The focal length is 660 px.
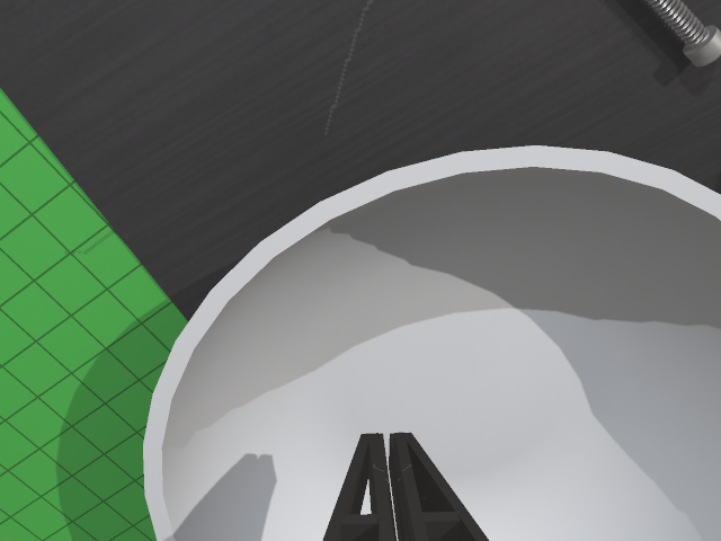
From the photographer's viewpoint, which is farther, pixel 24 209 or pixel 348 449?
pixel 348 449

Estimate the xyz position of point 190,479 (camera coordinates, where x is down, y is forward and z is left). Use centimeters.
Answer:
(3.8, 12.0, 3.1)

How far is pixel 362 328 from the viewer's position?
0.133 metres

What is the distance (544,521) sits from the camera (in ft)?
0.498

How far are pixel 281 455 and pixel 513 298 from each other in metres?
0.058

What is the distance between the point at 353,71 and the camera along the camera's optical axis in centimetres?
11.6

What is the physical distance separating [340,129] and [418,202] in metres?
0.022

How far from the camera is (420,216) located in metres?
0.116

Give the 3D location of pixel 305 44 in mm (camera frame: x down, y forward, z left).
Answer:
(-39, 114, 9)

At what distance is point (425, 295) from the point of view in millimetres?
131

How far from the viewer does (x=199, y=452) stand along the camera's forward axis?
0.121m

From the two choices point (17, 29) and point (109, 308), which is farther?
point (109, 308)

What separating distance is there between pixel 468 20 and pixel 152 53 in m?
0.054

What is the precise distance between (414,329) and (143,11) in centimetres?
7.6

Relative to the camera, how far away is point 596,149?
12.5cm

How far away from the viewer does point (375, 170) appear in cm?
12.4

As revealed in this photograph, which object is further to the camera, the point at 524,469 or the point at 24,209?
the point at 524,469
